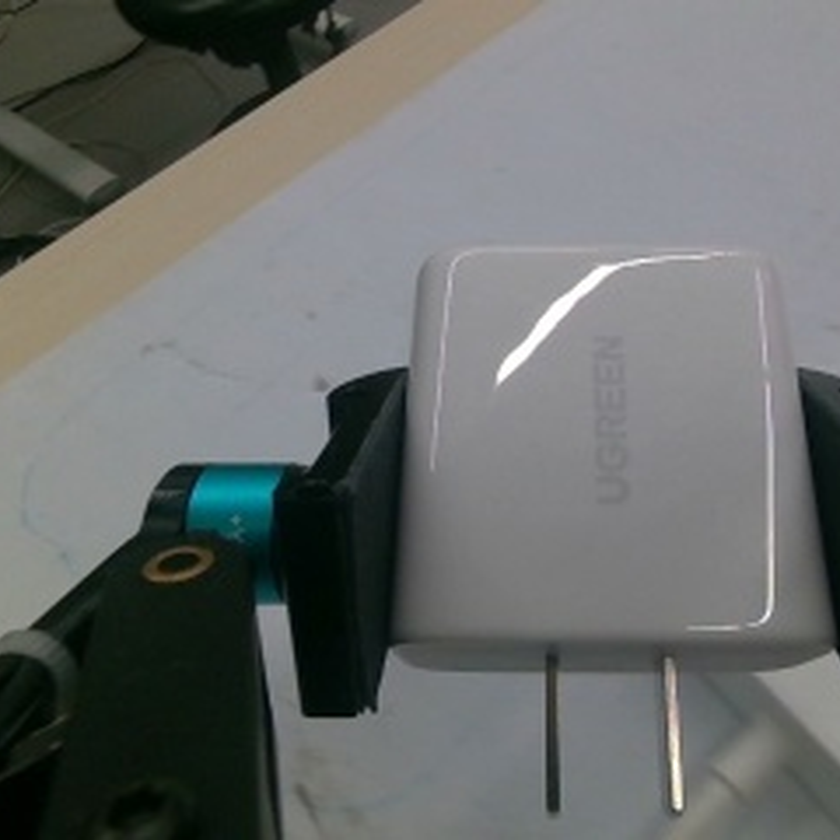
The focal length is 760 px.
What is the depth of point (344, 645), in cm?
7.8
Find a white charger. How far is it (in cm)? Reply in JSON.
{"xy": [614, 544], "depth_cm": 8.8}
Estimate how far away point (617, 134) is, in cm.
32.0
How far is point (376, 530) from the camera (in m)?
0.083
